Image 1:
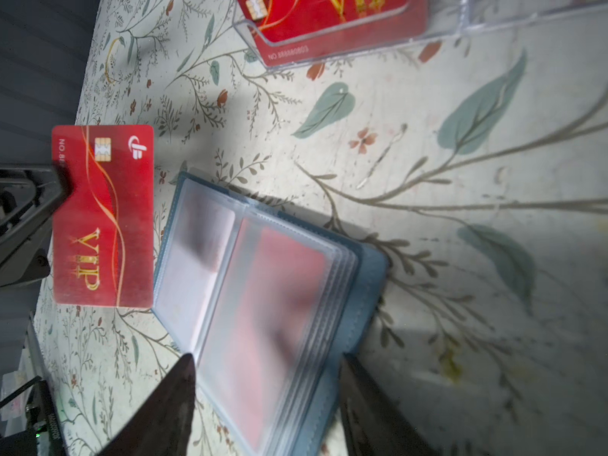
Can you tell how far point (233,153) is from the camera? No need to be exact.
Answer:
162mm
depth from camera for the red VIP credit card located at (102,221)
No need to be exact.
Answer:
116mm
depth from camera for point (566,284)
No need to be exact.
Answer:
80mm
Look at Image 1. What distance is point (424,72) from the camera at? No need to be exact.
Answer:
105mm
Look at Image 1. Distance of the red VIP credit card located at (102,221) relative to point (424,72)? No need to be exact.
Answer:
157mm
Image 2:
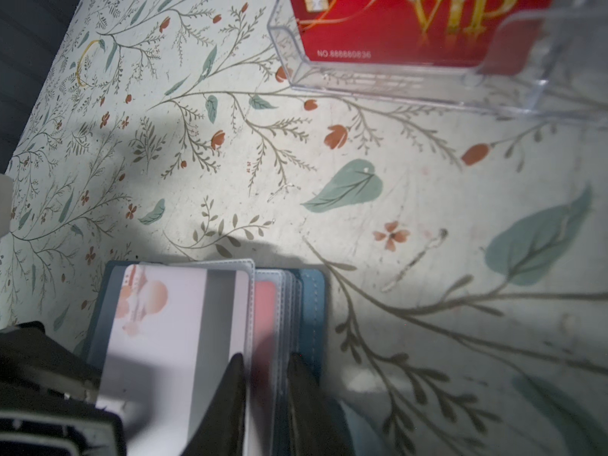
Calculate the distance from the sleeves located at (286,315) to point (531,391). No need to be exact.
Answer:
71mm
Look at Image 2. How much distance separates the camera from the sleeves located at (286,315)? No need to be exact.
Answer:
96mm
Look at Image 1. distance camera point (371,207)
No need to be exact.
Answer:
110mm
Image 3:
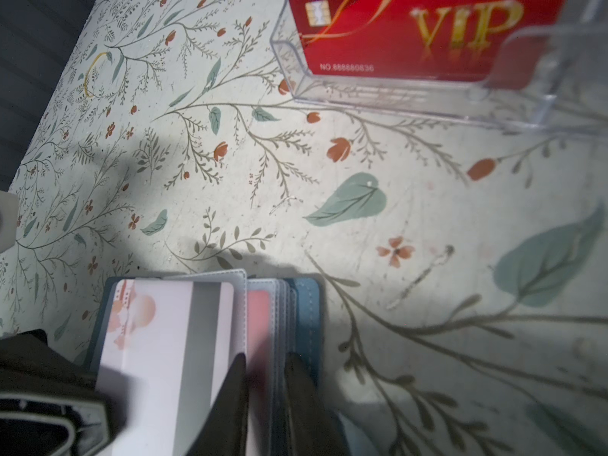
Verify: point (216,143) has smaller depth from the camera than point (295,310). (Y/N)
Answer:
N
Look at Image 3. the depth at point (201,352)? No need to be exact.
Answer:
94mm
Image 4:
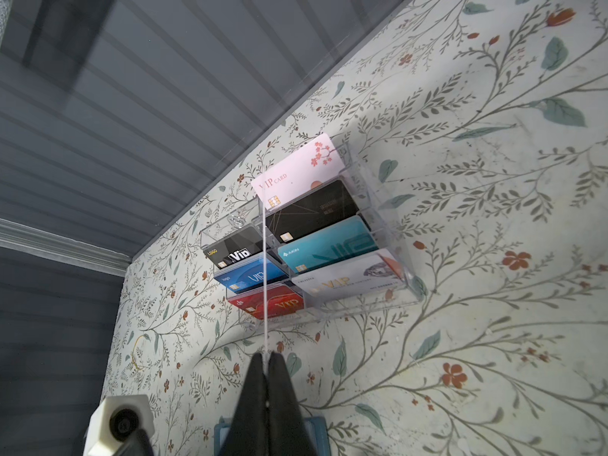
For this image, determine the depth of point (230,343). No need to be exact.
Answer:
348mm
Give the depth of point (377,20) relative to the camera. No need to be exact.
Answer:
408mm
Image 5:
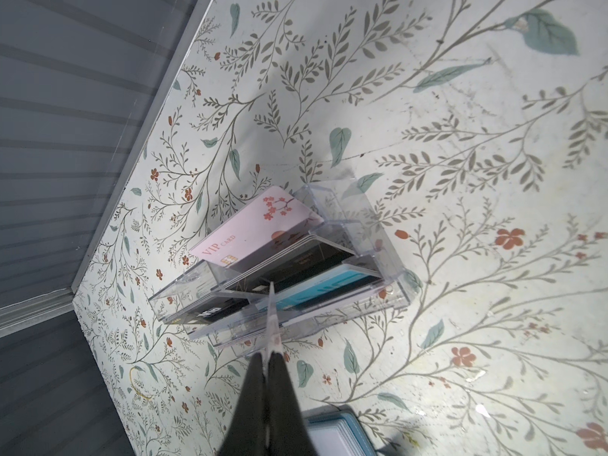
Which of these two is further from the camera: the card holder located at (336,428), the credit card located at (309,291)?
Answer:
the card holder
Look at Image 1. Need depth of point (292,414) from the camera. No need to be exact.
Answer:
108mm
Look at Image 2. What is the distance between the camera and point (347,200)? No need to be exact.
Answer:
112mm
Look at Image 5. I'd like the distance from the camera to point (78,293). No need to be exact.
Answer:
540mm
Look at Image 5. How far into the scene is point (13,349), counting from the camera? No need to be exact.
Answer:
496mm
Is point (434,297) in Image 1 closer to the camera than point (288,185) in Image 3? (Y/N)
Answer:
Y
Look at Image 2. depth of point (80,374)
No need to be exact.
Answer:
93mm
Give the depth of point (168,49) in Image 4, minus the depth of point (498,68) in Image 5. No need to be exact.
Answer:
180mm
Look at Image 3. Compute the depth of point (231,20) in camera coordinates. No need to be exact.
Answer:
188mm
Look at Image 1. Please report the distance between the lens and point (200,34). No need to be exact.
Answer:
202mm
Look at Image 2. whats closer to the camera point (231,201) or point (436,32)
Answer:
point (436,32)
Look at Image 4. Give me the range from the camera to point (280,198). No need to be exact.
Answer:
245mm
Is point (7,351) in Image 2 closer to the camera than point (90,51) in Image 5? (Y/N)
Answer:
Y
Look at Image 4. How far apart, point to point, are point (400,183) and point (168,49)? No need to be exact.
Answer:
377mm
